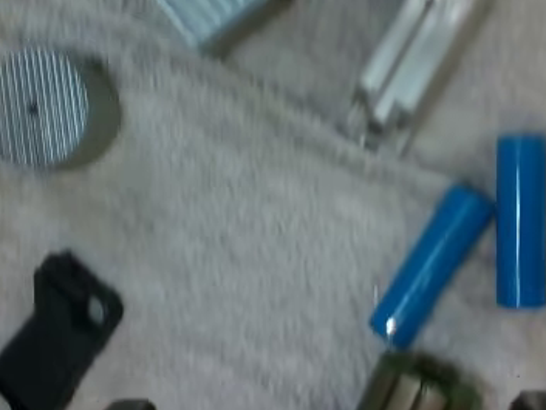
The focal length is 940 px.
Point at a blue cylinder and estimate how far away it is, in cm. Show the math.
Location: (463, 214)
Opposite edges: (383, 338), (477, 192)
Size in pixels = √((477 − 383)² + (338 − 192)²) = 174 px
Real size ≈ 6.4 cm
Distance from the camera = focal length × real size ÷ size in pixels = 940 × 6.4 ÷ 174 = 34.6 cm
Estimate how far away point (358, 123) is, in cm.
36.2
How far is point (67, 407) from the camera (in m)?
0.401
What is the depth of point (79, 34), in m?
0.403
